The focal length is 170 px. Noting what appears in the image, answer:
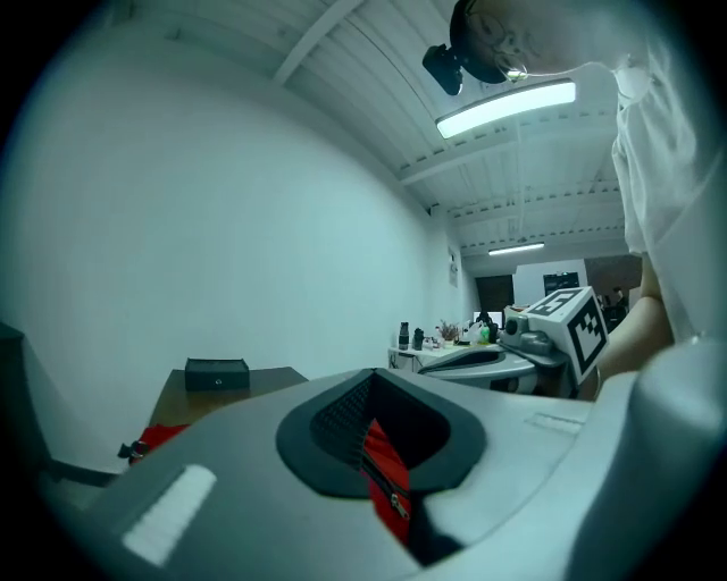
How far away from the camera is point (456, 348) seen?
5.188 ft

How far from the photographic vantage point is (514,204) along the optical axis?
2.26 m

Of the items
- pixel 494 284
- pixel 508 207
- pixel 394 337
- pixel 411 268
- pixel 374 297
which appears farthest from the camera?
pixel 494 284

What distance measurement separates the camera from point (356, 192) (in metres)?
1.37

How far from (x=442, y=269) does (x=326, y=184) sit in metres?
1.99

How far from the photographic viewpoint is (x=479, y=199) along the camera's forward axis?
2339 millimetres

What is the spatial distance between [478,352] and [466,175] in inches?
104.88

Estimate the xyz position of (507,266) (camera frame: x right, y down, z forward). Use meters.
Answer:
(3.997, -0.650, 4.047)

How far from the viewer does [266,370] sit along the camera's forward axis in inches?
29.69

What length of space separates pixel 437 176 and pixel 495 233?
2444 millimetres

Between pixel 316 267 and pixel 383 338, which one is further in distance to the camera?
pixel 383 338

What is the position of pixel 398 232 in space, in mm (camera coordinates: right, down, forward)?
(356, -641, 1851)

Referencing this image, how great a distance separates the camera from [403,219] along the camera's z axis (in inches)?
77.95

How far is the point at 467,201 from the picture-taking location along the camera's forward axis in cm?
245.7

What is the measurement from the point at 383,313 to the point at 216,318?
1.26 metres

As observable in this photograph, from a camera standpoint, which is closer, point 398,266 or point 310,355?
point 310,355

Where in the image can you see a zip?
(395, 499)

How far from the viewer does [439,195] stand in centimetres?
243.4
